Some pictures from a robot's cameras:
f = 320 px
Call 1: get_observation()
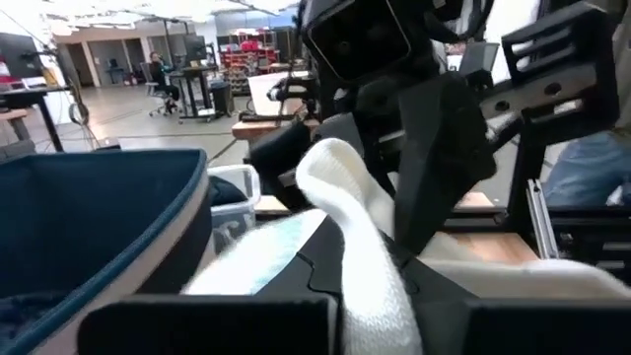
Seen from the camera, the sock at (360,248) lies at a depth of 7.7 centimeters.
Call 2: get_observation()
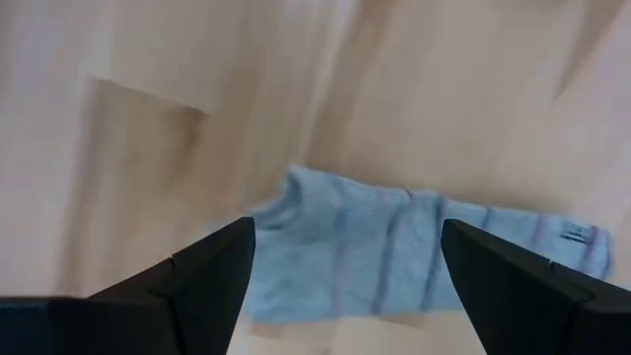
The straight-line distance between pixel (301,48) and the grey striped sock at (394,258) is 11.3 centimeters.
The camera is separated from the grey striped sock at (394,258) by 16.3 centimeters.
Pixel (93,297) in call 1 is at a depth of 18.2 centimeters.
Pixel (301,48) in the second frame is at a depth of 14.8 centimeters.
